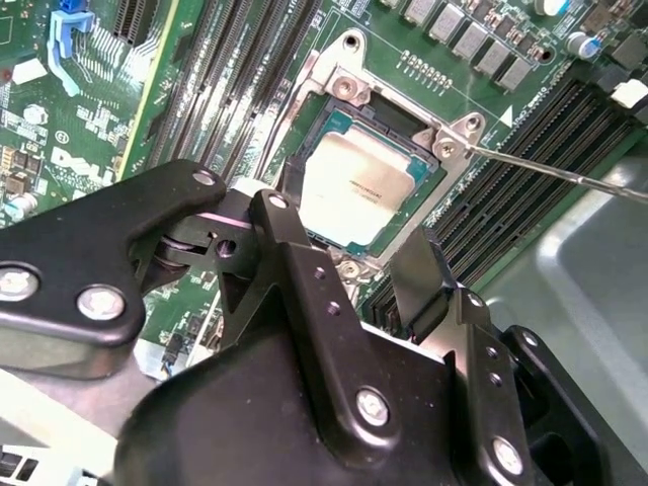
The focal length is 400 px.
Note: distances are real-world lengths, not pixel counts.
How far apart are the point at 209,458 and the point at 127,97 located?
14.2 cm

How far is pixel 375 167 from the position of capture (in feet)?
0.516

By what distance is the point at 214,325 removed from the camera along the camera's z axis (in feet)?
0.714

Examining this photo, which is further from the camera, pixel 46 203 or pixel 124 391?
pixel 46 203

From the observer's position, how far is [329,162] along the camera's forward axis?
15.6cm

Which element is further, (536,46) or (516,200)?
(516,200)

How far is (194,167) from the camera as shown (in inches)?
4.22

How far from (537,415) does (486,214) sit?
0.095 meters

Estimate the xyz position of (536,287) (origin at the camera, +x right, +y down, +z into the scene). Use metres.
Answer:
(0.095, 0.021, 0.178)

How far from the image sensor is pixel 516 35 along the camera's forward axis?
0.136m

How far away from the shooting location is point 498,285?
0.643ft

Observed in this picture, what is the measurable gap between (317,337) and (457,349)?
0.043 m

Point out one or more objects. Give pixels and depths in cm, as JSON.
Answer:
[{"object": "cpu", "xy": [360, 187], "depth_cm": 16.2}]

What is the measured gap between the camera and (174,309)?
21.4 cm

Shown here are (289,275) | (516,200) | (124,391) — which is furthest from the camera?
(516,200)

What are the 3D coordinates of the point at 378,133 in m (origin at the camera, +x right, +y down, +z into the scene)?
(0.021, -0.041, 0.153)

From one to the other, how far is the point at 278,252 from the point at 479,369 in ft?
0.165

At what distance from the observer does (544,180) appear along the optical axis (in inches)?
6.54
